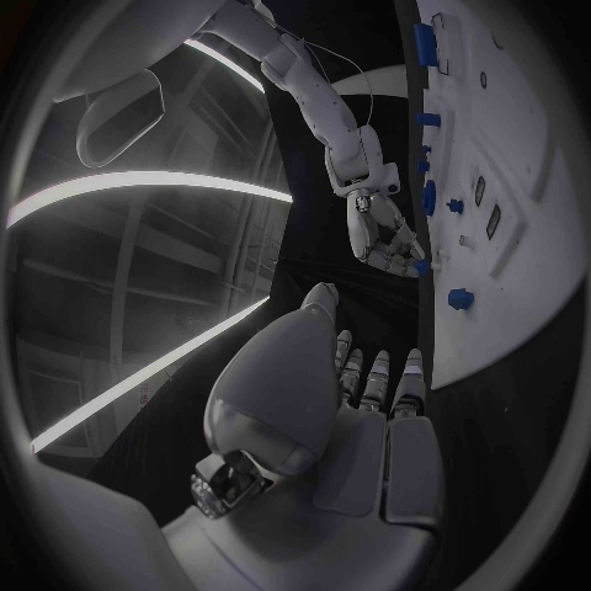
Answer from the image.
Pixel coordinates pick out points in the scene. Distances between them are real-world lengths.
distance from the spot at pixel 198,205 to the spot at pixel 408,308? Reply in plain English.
I'd say 2.37 meters.

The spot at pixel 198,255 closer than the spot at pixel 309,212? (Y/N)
N

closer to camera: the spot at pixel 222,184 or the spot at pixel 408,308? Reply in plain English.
Closer: the spot at pixel 408,308

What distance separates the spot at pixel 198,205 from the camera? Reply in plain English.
Around 1.83 meters.

